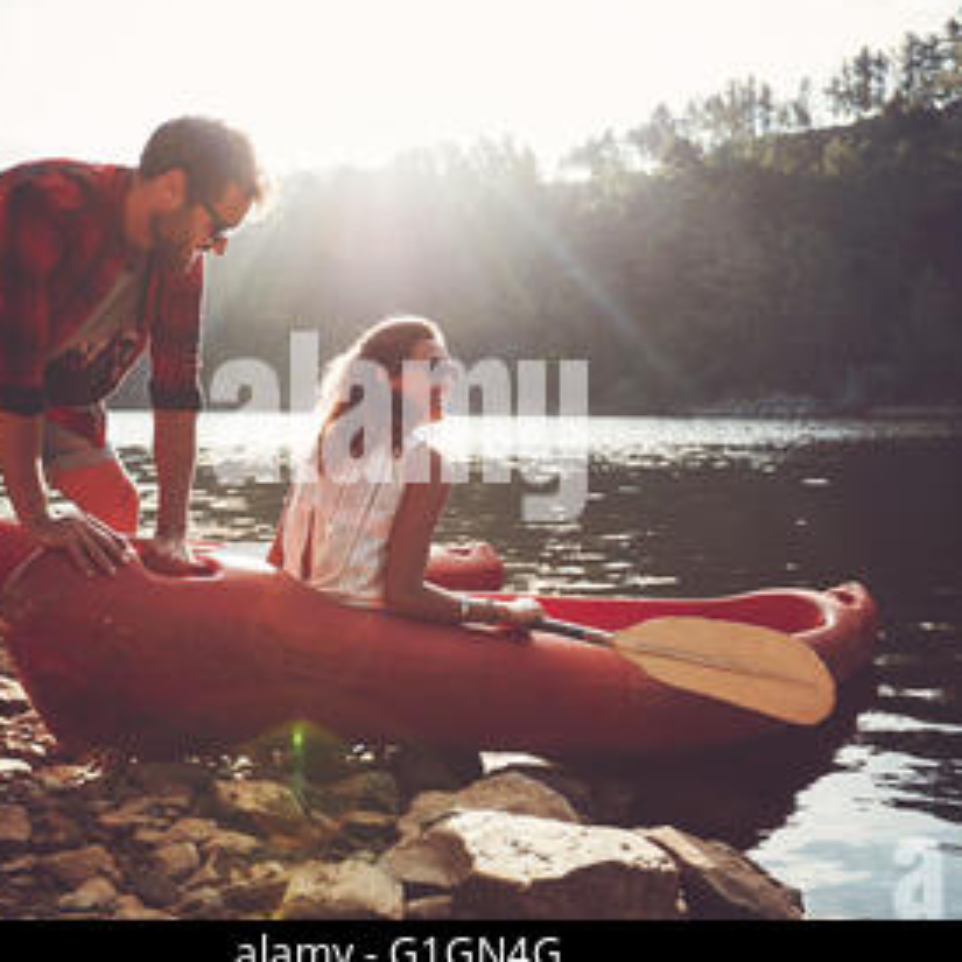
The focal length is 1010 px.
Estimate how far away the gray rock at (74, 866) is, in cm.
281.1
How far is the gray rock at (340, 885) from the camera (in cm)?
272.1
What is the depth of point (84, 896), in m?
2.664
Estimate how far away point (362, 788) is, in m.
3.781
